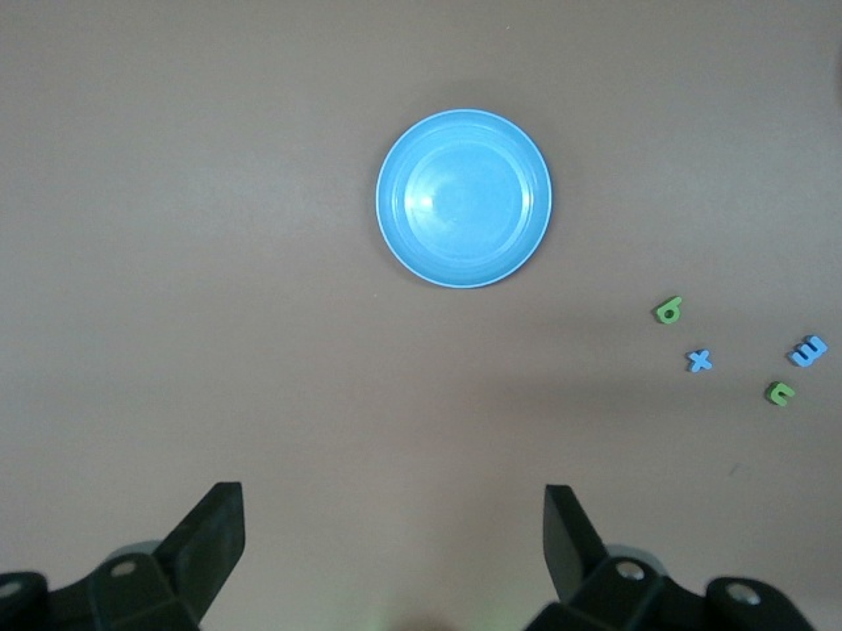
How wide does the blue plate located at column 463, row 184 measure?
The real-world width of the blue plate located at column 463, row 184 is close to 0.198 m.

